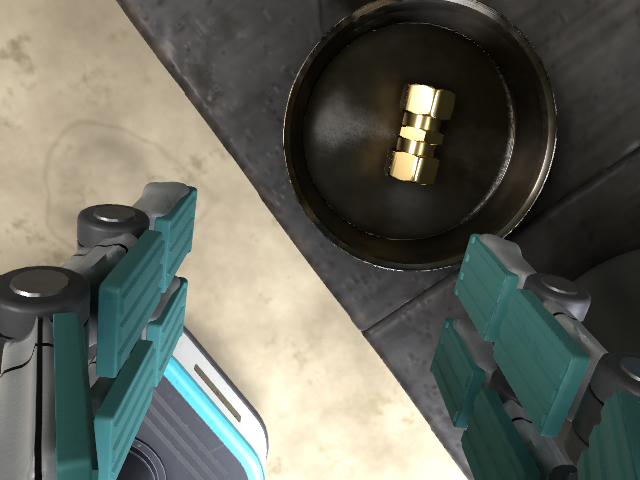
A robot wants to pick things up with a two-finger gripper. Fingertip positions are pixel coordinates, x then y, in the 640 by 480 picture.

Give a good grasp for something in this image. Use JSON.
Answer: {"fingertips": [[373, 125], [456, 142]]}

